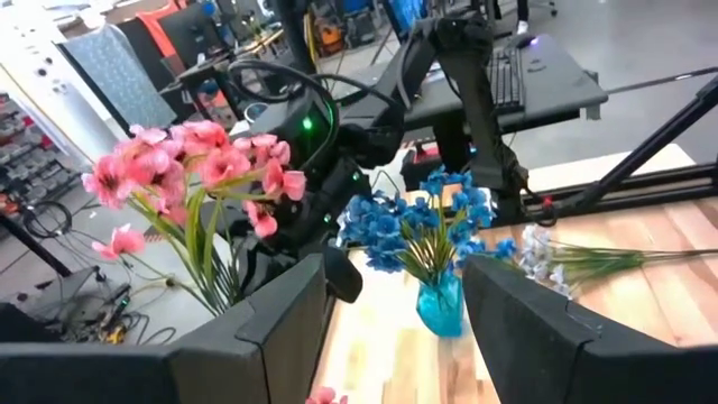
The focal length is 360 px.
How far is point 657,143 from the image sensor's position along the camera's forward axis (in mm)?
591

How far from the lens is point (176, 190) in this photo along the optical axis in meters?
0.248

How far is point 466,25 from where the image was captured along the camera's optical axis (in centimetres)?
49.6

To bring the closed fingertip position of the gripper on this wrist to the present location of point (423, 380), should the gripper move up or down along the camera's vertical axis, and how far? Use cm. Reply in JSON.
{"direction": "down", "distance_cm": 25.1}

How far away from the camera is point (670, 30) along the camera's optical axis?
2887mm

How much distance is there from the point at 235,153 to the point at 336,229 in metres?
0.150

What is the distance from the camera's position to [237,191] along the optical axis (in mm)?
278

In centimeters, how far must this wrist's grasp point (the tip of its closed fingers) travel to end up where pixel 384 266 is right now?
32.9

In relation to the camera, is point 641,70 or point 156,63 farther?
point 156,63

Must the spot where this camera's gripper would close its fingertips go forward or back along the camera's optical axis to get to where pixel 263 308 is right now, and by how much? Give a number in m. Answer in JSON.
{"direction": "back", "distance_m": 0.037}

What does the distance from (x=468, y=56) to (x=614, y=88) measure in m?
2.638

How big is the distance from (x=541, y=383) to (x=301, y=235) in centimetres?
29.5

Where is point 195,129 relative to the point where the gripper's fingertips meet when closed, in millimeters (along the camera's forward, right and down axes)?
(156, -132, -75)

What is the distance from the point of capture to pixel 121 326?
2.322 m

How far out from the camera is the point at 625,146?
2046 mm

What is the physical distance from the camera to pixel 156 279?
103.53 inches

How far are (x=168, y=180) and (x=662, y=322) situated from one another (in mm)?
636

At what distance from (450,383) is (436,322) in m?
0.088

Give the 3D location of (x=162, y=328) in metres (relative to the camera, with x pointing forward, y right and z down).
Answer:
(2.187, -1.215, 0.746)

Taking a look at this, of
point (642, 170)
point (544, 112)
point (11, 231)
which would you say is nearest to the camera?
point (642, 170)

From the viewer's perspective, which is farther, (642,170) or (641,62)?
(641,62)

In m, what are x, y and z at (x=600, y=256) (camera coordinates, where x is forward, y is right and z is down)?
(0.599, 0.397, 0.085)

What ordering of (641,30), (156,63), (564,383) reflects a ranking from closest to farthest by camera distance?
(564,383) → (641,30) → (156,63)

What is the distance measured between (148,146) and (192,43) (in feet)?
13.274

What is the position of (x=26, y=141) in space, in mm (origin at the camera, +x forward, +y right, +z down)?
(4661, -4355, -821)

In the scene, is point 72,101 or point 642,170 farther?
point 72,101

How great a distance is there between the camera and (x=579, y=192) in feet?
2.337
